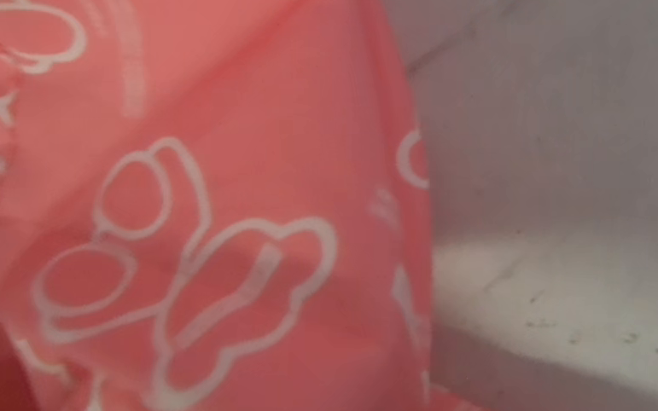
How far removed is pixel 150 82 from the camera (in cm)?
11.9

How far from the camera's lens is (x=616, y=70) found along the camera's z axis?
119 mm

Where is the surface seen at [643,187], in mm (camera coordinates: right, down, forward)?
(70, -4, 119)

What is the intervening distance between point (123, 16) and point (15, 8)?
2.3 centimetres

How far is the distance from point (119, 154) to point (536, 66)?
93mm

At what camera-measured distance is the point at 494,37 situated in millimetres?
130

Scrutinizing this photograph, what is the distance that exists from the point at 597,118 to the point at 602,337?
0.047 meters

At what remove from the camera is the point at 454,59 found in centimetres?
13.4

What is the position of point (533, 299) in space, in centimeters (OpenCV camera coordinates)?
(4.9, 2.0, 13.2)

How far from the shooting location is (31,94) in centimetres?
13.7

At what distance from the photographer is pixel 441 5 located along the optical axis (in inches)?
5.29

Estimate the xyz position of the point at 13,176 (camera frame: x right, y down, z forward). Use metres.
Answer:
(-0.070, -0.007, 0.145)

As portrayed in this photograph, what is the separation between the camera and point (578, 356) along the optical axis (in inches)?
5.07

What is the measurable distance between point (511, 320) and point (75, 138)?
0.342 feet

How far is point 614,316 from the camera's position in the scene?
12.5 cm

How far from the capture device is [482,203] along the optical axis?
135mm

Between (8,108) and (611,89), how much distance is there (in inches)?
5.40

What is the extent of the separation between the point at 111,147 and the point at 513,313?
0.312 feet
